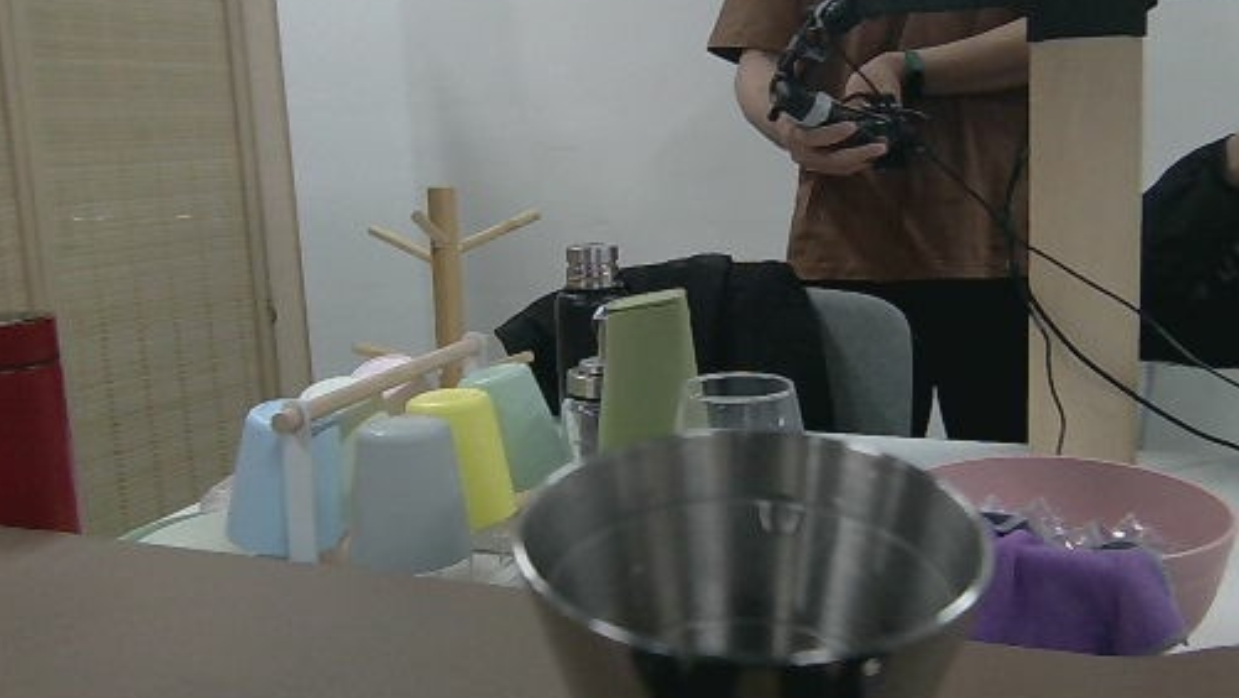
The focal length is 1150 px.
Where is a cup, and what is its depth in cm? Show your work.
Pixel: (409, 508)
Opposite edges: (352, 493), (461, 493)
Size in the image = 461 − 352 = 109 px
Real size ≈ 6.4 cm
Depth = focal length × real size ÷ size in the image = 1150 × 6.4 ÷ 109 = 67.5 cm
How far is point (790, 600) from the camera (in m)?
0.129
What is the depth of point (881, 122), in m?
1.296
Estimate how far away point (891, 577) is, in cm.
12.1
